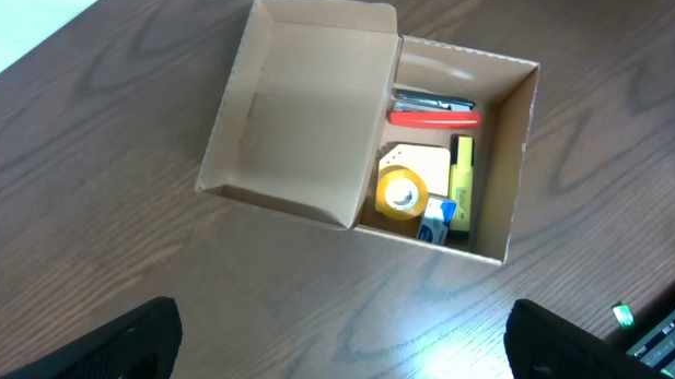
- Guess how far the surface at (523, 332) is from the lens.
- It's roughly 8.6 cm from the lens.
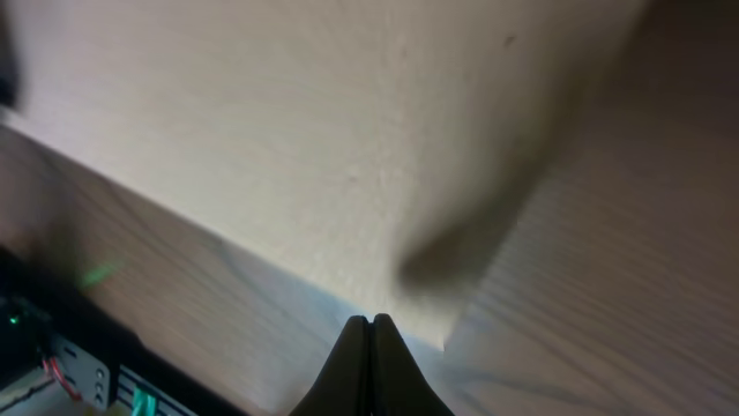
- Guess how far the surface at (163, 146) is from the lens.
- It's roughly 11.7 cm from the lens.
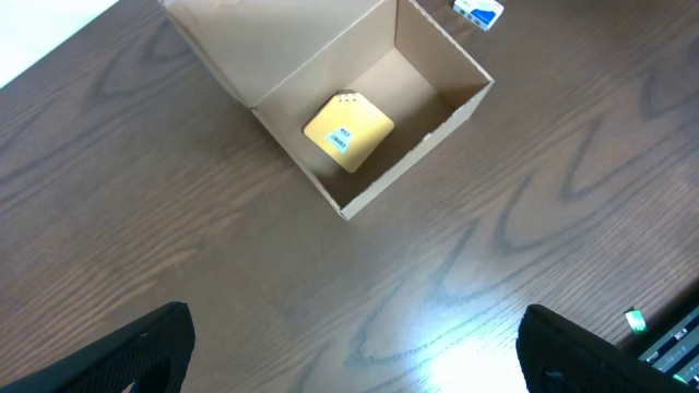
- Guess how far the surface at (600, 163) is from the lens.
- It's roughly 40.9 cm from the lens.
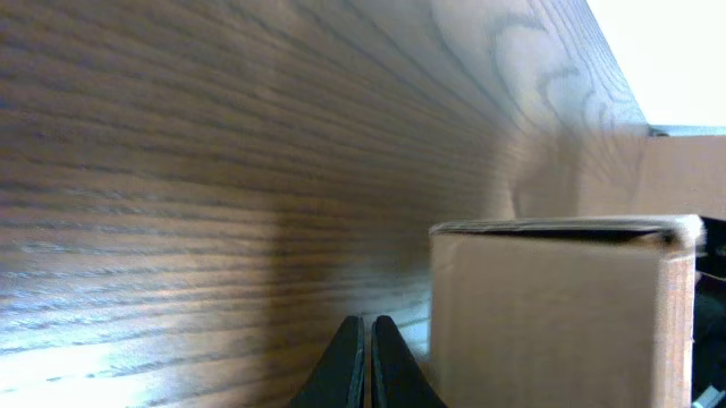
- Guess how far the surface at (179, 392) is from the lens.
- It's roughly 12.7 cm from the lens.
